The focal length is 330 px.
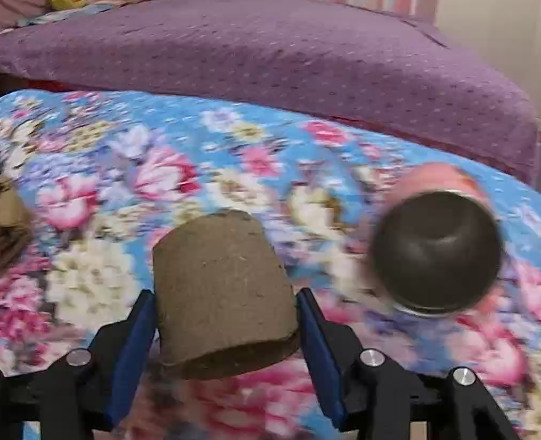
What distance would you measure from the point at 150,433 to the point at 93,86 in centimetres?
106.0

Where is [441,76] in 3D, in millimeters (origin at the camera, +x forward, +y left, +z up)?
(698, -450, 354)

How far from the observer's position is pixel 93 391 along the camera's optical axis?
61 mm

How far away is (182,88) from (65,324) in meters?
0.829

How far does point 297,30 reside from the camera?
83.0 cm

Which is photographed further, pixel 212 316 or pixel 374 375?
pixel 212 316

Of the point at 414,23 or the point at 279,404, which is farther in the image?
the point at 414,23

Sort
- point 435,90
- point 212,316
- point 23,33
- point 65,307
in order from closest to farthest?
1. point 212,316
2. point 65,307
3. point 435,90
4. point 23,33

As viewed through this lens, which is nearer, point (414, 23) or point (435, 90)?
point (435, 90)

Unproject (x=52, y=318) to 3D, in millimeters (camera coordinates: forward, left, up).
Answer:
(144, 116, -55)

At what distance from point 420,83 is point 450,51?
1.399ft

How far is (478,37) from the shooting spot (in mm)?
1578

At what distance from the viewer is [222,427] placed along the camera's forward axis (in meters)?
0.120

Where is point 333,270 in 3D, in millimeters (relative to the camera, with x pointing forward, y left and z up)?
(187, -37, -29)

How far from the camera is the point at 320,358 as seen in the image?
86 mm

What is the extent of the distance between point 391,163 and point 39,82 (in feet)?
4.006

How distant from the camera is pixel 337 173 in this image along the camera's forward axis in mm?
246

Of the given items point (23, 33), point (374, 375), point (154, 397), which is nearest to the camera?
point (374, 375)

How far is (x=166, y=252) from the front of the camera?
0.391 feet

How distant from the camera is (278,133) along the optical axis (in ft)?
0.888

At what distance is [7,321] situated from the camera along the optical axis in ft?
0.447

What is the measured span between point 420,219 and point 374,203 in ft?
0.202

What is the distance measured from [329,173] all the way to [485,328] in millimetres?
158
